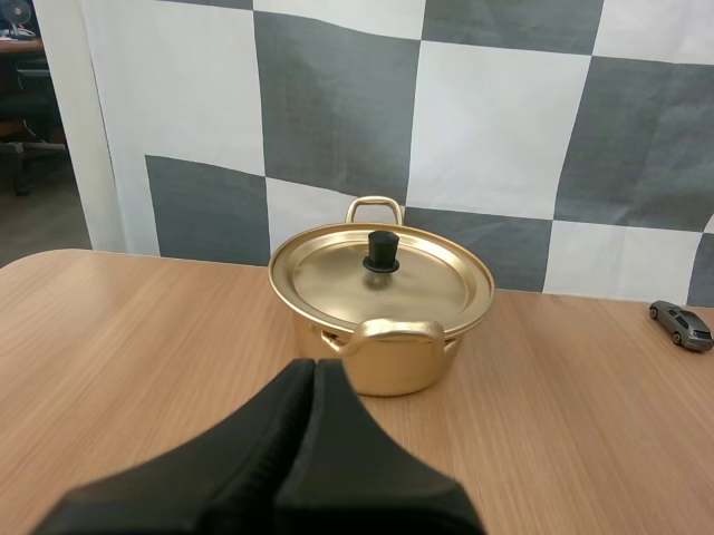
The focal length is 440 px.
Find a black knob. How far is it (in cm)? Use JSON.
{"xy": [383, 261], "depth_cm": 32.4}
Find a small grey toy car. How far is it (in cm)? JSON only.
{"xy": [690, 331], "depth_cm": 38.7}
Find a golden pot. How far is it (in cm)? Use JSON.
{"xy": [340, 278], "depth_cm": 32.0}
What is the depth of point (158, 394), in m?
0.30
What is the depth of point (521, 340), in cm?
38.8
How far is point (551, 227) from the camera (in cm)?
45.4
